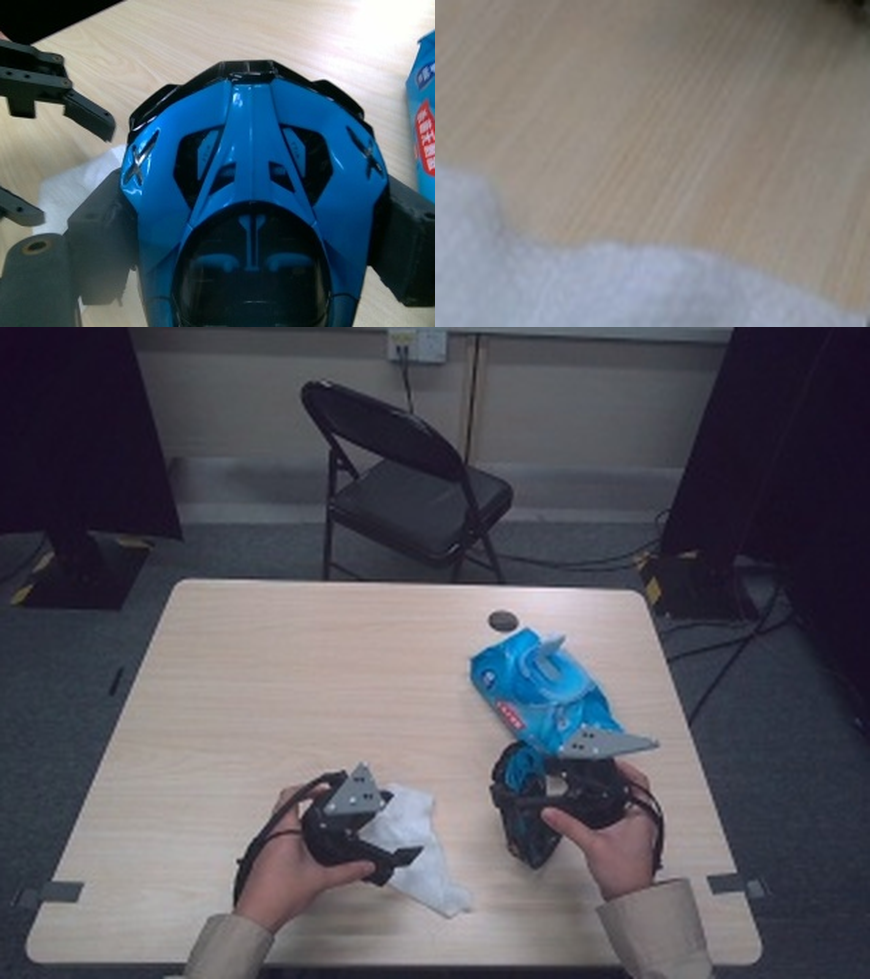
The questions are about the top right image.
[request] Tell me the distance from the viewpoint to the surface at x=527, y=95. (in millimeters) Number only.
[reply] 188
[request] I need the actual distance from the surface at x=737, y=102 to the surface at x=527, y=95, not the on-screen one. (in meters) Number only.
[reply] 0.054
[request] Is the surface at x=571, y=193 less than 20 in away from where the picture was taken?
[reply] yes
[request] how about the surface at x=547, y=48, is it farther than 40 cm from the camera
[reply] no
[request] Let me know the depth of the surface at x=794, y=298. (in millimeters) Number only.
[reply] 154
